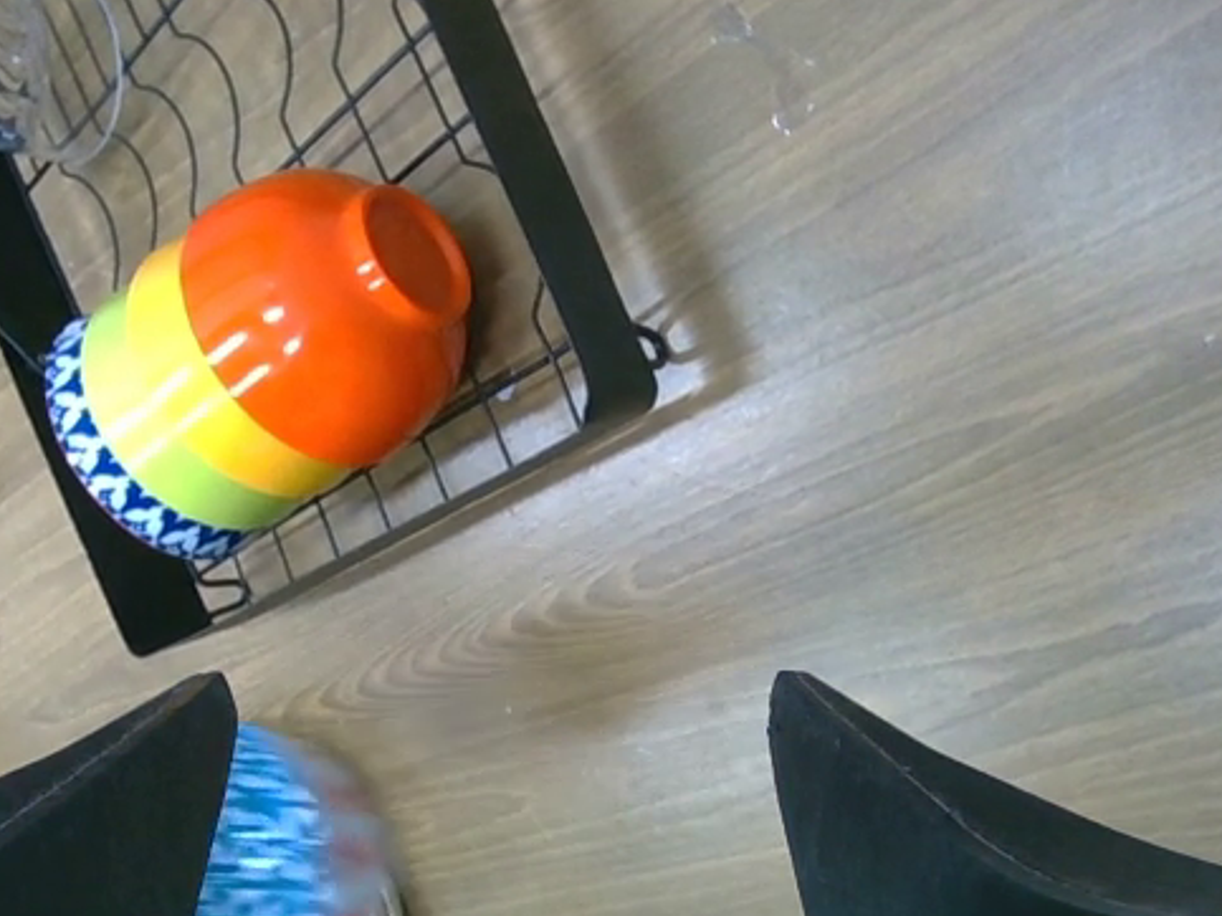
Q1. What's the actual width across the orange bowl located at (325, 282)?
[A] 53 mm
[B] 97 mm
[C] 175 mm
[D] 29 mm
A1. B

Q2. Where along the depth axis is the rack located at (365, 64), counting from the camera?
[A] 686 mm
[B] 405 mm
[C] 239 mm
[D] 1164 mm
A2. B

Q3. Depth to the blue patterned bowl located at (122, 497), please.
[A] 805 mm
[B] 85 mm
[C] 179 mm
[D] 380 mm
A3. D

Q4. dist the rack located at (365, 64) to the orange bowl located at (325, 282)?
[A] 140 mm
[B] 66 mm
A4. A

